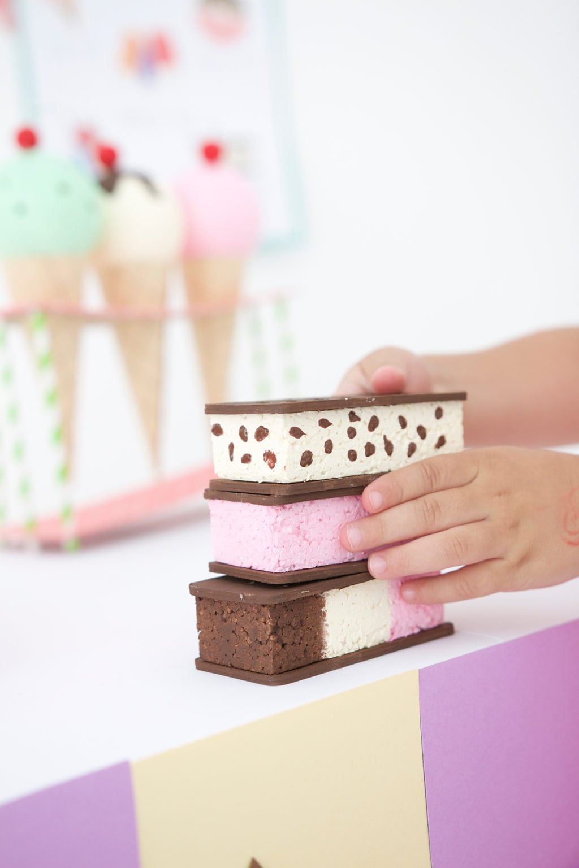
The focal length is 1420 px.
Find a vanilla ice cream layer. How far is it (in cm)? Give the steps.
Pixel: (333, 441)
Opposite edges: (214, 451), (462, 429)
Apparent span = √((462 − 214)² + (451 − 429)²) = 249 px
Real span ≈ 9.5 cm
Distance from the camera = focal length × real span ÷ apparent span = 1420 × 9.5 ÷ 249 = 54.2 cm
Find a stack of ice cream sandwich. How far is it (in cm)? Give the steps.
Pixel: (298, 533)
Opposite edges: (259, 681), (353, 398)
Apparent span = √((353 − 259)² + (681 − 398)²) = 298 px
Real span ≈ 11.3 cm
Distance from the camera = focal length × real span ÷ apparent span = 1420 × 11.3 ÷ 298 = 53.8 cm
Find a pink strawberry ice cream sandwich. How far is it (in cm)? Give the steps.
Pixel: (283, 534)
Opposite edges: (212, 532), (366, 553)
Apparent span = √((366 − 212)² + (553 − 532)²) = 155 px
Real span ≈ 5.9 cm
Distance from the camera = focal length × real span ÷ apparent span = 1420 × 5.9 ÷ 155 = 54.1 cm
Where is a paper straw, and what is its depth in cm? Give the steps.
Pixel: (55, 425)
Opposite edges: (37, 312), (72, 548)
Apparent span = √((72 − 37)² + (548 − 312)²) = 239 px
Real span ≈ 16.2 cm
Distance from the camera = focal length × real span ÷ apparent span = 1420 × 16.2 ÷ 239 = 96.3 cm
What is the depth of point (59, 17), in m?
1.443
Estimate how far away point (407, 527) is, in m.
0.544
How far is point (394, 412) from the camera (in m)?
0.559
